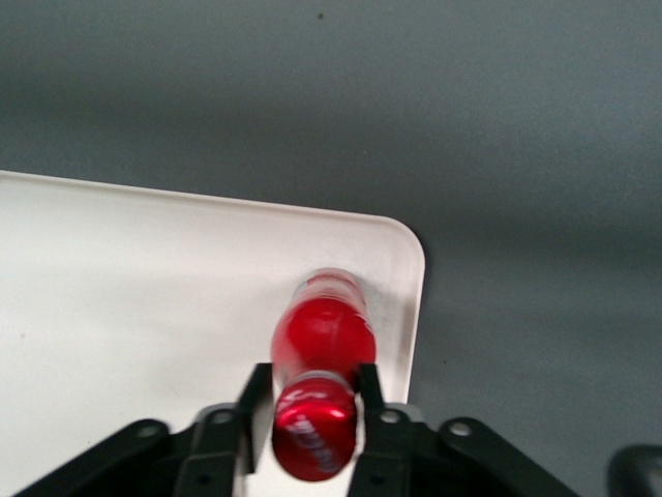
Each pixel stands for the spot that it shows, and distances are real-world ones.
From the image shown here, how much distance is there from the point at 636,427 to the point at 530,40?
0.972ft

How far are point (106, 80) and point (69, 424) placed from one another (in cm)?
26.9

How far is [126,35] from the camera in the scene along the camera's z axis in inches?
11.85

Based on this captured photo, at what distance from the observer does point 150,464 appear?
0.10 meters

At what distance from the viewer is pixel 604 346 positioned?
29.5 centimetres

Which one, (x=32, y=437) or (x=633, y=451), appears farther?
(x=32, y=437)

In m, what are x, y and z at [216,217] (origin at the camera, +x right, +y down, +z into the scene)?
(-0.090, -0.024, 0.302)

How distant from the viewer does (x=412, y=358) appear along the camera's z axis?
0.29m

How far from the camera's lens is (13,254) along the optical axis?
0.31 m

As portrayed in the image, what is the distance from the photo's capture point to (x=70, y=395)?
308 millimetres

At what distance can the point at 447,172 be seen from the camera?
0.30 meters

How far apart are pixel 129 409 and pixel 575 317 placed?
0.35m

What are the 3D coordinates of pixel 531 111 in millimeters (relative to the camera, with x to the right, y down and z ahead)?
(145, -103, 295)

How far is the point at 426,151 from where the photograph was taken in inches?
11.73

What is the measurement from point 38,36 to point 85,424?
0.30m

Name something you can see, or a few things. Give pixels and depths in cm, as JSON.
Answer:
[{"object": "tray", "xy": [125, 300], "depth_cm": 30.6}, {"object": "coke bottle", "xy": [322, 335], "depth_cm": 16.0}]
